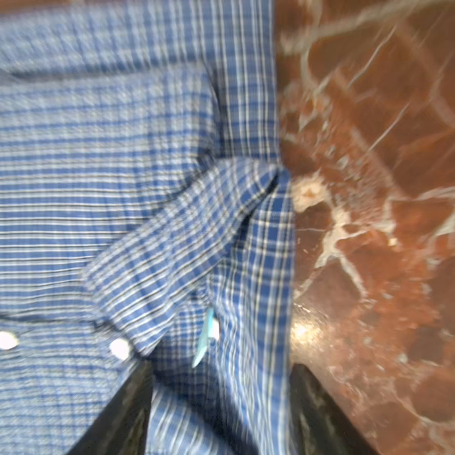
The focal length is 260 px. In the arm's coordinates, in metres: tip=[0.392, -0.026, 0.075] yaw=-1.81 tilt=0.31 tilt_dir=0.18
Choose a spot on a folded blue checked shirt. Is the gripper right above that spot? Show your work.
Folded blue checked shirt: at (60, 196)
Where the gripper would land: (230, 323)
Offset right in the image ~ -0.087 m
Offset up in the image ~ 0.058 m
Image right, in the arm's axes = (cos(yaw), sin(yaw)) = (cos(-1.81), sin(-1.81)) = (-0.237, -0.972)
Image up, in the arm's axes = (-sin(yaw), cos(yaw)) = (0.972, -0.237)
Move = offset right * image right + offset up * image up = -0.087 * (-0.237, -0.972) + 0.058 * (0.972, -0.237) = (0.077, 0.071) m
Goal = tip + move = (0.392, -0.026) + (0.077, 0.071) = (0.469, 0.045) m
Distance to move = sqrt(0.077**2 + 0.071**2) = 0.105 m
Lined up (within 0.02 m)? 0.105 >= 0.02, so no
